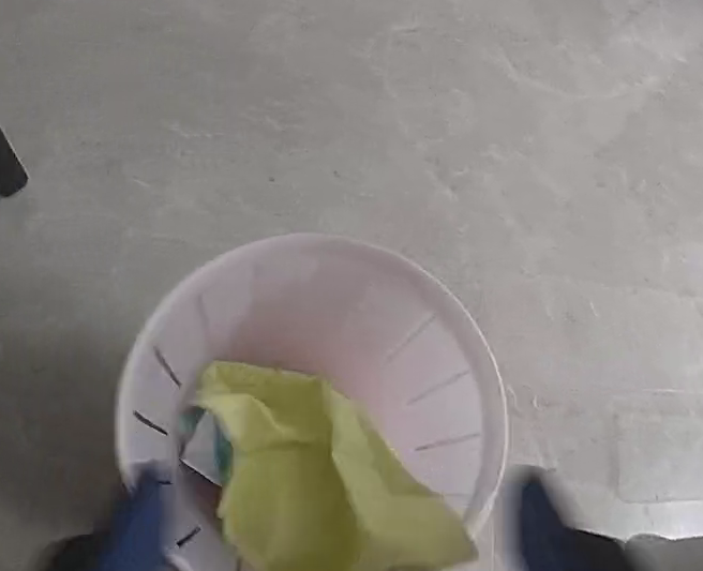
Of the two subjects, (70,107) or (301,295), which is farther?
(70,107)

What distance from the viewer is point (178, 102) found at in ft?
3.474

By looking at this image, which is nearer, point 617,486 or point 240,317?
point 240,317

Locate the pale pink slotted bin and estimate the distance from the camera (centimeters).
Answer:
[459, 366], 46.6 centimeters

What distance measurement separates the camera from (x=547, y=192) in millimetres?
1162

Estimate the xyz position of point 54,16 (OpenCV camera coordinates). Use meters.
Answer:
(-0.550, -0.511, 1.073)

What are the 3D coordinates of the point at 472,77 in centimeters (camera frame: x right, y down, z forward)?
(23.3, -40.3, 121.9)

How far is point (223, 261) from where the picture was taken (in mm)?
419

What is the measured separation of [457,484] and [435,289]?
0.463ft

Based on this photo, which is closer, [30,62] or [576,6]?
[30,62]

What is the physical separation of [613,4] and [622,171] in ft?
1.698

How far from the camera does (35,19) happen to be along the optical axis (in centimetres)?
106.1

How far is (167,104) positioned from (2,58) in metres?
0.336

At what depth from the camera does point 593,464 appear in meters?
0.999

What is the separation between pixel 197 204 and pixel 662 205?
2.951 ft

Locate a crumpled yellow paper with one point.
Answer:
(323, 484)

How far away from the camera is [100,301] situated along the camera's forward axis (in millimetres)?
914

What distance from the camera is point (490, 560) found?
90.8 cm

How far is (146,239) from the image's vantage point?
96.3 centimetres
